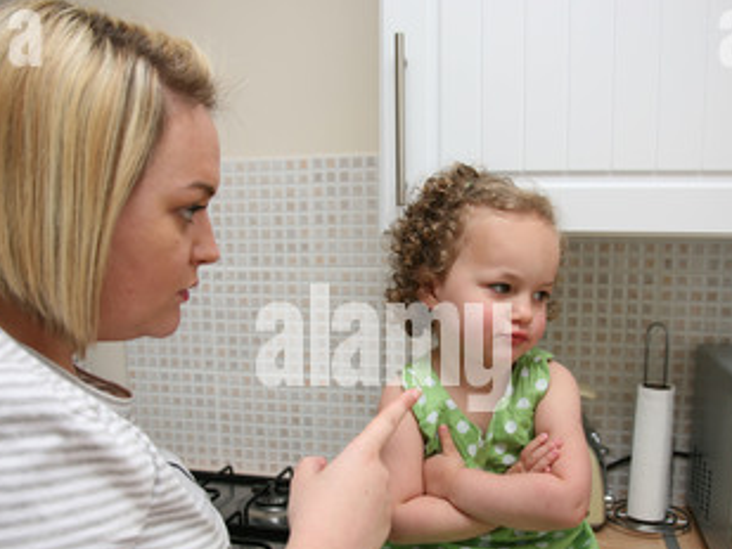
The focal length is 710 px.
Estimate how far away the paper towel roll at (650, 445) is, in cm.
127.7
